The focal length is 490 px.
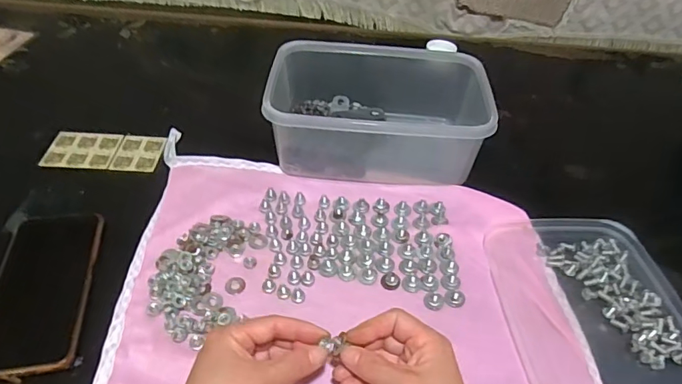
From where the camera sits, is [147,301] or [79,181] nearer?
[147,301]

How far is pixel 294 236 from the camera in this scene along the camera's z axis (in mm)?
489

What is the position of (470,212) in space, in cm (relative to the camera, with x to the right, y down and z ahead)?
(13.7, 2.2, 51.5)

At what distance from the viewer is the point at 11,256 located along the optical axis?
0.45 m

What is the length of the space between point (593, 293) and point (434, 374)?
0.20 m

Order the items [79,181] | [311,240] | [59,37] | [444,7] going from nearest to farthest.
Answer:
1. [311,240]
2. [79,181]
3. [59,37]
4. [444,7]

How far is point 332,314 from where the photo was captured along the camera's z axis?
1.417ft

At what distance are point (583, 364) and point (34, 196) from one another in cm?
55.7

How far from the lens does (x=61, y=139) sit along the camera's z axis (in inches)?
22.78

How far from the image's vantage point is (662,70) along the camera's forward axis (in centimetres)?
75.0

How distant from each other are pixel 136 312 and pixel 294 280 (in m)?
0.14

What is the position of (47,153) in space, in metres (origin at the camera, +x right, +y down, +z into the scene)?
(-0.332, -0.043, 0.562)

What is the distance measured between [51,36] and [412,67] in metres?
0.55

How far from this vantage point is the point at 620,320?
42.8cm

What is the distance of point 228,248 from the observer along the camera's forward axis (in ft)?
1.56

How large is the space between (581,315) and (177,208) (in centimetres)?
40.2

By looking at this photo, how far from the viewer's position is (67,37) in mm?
745

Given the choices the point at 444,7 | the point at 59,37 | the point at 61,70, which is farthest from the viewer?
the point at 444,7

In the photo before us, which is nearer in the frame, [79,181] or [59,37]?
[79,181]

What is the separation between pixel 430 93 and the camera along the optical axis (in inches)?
24.36

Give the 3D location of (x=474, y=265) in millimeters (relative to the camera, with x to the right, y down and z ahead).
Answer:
(130, 72, 472)

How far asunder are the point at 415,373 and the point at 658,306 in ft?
0.84
